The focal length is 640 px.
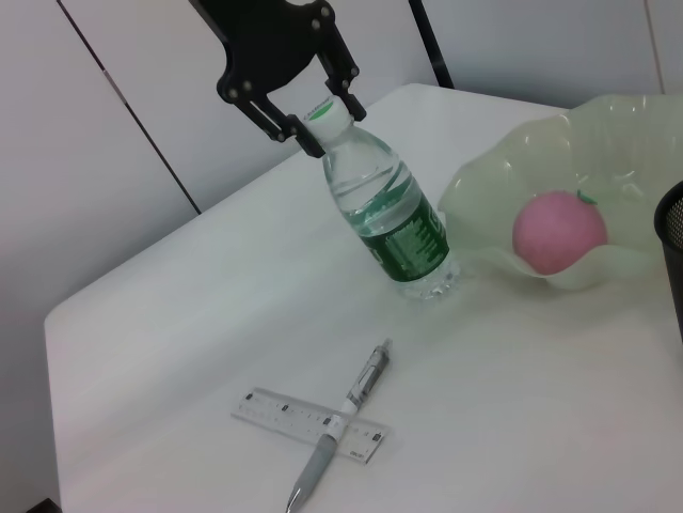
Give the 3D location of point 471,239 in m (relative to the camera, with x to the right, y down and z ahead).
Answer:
(0.092, -0.014, 0.486)

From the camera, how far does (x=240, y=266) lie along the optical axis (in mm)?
704

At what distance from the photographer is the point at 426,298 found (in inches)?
20.43

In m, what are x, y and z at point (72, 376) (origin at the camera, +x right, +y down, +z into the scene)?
(-0.283, 0.121, 0.667)

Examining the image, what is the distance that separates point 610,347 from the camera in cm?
40.5

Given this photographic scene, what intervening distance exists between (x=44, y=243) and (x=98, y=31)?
266 mm

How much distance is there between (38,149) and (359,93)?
0.422m

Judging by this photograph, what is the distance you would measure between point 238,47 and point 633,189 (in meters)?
0.328

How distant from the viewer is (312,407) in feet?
1.558

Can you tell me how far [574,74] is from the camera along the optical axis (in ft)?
2.190

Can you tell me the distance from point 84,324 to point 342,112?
47.5cm

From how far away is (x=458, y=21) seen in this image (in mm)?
807

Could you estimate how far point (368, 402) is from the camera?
455mm

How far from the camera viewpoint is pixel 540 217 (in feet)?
1.457

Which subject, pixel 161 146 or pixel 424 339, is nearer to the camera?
pixel 424 339

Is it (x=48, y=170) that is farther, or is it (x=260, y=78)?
(x=48, y=170)

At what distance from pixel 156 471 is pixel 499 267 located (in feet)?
1.010

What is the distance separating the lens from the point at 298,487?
41.1 centimetres

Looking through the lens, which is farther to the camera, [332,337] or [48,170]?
[48,170]

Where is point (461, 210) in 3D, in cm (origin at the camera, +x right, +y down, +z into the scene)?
(9.1, -3.9, 51.8)

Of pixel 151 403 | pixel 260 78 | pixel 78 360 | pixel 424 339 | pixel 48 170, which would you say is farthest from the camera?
pixel 48 170

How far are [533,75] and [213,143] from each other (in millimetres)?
413

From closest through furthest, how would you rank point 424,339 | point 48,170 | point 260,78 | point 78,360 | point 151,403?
point 260,78, point 424,339, point 151,403, point 78,360, point 48,170
